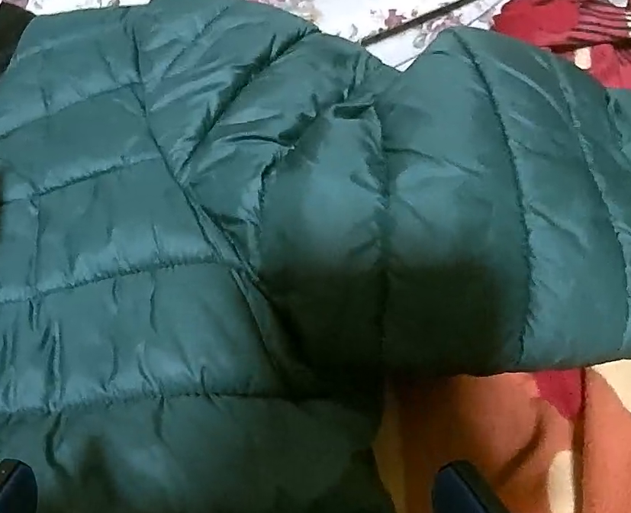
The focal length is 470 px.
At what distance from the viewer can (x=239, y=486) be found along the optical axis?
0.119 meters

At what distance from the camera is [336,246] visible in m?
0.142

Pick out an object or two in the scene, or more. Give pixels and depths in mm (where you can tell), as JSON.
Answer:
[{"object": "teal quilted puffer jacket", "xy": [162, 263], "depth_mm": 164}, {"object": "red garment", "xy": [597, 27]}]

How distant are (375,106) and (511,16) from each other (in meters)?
0.177

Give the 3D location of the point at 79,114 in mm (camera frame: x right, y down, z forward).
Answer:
(-111, -74, 203)

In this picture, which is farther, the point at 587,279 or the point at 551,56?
the point at 551,56

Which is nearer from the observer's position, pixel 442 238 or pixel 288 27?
pixel 442 238

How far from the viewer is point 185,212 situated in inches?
6.72

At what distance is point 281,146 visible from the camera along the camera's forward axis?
0.172 meters

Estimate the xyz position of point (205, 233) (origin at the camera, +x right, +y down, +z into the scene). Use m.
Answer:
(-0.039, -0.009, 0.167)

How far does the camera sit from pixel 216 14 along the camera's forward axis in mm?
217

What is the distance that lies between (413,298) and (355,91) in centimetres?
11.5

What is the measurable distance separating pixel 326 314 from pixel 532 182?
8.2cm

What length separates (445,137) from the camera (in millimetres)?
151

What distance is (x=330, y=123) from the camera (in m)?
0.165

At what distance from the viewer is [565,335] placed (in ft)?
0.436

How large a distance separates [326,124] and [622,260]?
0.115 meters

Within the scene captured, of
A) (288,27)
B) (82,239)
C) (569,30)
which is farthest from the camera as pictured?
(569,30)
